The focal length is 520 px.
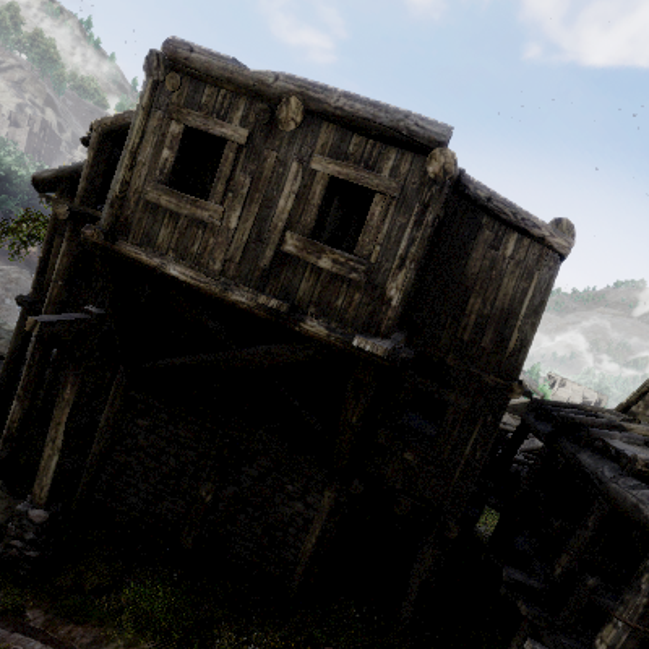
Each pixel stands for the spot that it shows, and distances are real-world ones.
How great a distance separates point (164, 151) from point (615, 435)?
10.0 metres

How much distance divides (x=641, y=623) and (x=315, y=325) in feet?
18.8

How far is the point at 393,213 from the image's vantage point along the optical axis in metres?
7.58

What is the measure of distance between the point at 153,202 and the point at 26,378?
5841 mm

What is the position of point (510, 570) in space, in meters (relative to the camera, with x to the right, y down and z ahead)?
(3.31, 4.38, 8.71)

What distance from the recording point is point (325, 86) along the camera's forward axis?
309 inches

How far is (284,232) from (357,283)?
4.33 feet

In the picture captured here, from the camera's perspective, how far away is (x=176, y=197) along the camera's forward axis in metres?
8.16

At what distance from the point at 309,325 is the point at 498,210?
168 inches

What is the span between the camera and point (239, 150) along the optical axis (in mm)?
8078

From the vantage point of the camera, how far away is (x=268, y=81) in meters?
7.92

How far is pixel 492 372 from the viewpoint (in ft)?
31.1

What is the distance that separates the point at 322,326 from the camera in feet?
24.9

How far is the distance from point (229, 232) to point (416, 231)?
2739 millimetres

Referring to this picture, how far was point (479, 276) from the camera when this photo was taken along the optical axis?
9.52 meters

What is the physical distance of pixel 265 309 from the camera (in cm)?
778

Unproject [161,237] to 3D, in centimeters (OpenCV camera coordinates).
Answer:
(-251, -128, 826)

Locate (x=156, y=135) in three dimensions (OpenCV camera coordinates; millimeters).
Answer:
(-2533, -2780, 8323)
